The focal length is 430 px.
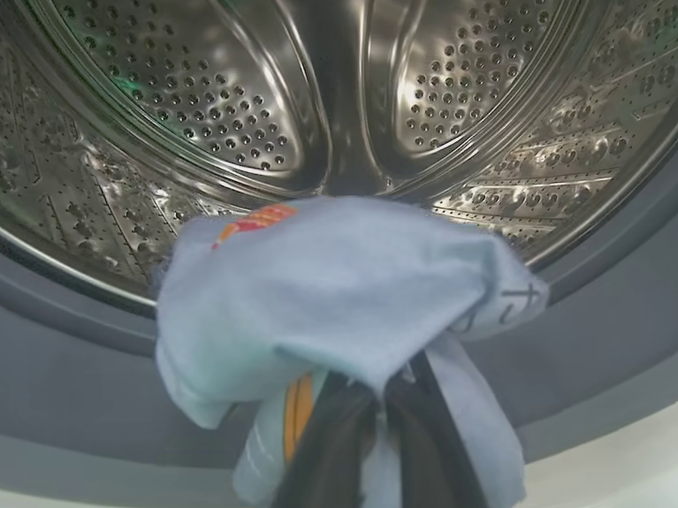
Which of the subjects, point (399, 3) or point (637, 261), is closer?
point (637, 261)

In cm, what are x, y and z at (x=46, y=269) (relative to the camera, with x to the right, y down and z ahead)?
(-12.3, 0.7, 19.7)

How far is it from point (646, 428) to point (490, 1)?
1.204ft

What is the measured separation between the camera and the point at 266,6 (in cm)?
37.8

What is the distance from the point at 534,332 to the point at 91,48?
0.44 metres

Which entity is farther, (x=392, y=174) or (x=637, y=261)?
(x=392, y=174)

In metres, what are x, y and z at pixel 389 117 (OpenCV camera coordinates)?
(0.051, -0.133, 0.427)

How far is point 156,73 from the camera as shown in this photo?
42.6 centimetres

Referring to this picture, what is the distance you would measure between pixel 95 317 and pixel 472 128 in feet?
1.25

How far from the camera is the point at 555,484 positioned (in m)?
0.18

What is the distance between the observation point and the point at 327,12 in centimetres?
37.4

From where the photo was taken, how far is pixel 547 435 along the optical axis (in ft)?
0.47

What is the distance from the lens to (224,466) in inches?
6.41

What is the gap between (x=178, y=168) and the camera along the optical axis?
46.2 centimetres

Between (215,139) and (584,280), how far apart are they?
39.1 centimetres

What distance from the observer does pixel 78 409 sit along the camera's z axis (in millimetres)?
158

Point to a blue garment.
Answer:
(331, 285)

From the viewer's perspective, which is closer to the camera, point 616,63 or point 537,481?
point 537,481
